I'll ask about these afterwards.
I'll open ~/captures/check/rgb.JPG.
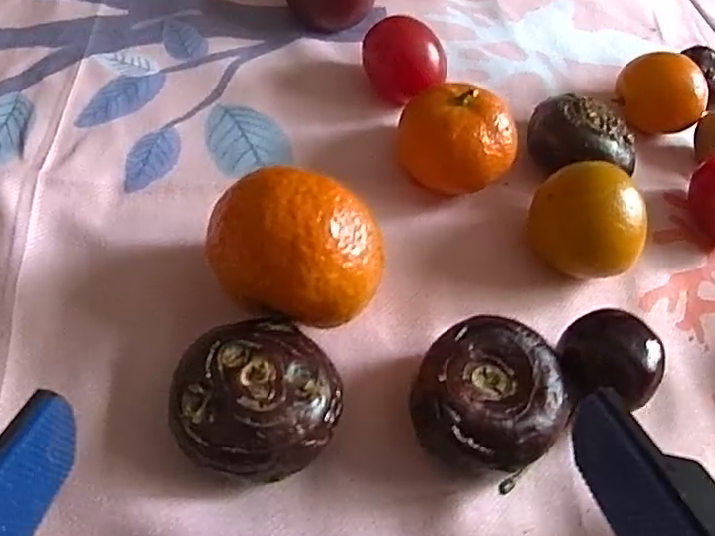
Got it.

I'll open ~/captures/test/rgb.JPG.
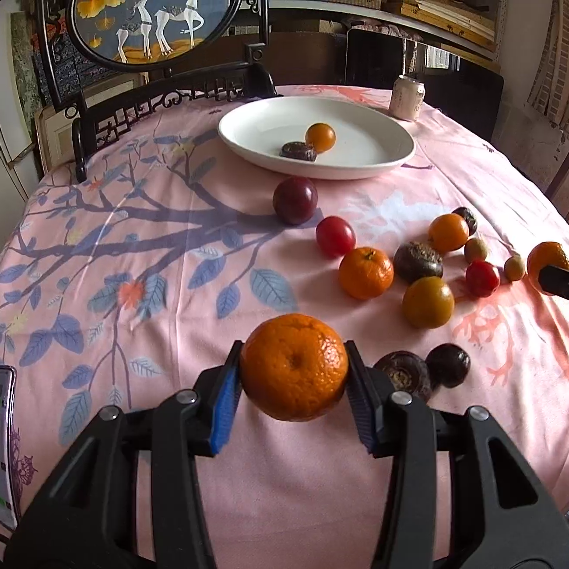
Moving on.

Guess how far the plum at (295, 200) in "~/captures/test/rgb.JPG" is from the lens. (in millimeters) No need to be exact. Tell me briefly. 214 mm or so.
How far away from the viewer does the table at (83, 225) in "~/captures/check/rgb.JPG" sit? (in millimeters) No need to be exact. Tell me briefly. Looks like 176 mm.
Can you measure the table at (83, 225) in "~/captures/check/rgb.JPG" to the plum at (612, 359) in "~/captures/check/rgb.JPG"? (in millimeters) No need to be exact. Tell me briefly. Roughly 155 mm.
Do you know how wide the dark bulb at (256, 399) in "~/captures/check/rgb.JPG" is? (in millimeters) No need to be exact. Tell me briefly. The dark bulb at (256, 399) in "~/captures/check/rgb.JPG": about 40 mm.
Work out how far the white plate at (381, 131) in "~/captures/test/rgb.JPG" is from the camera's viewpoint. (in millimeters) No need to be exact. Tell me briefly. 347 mm, roughly.
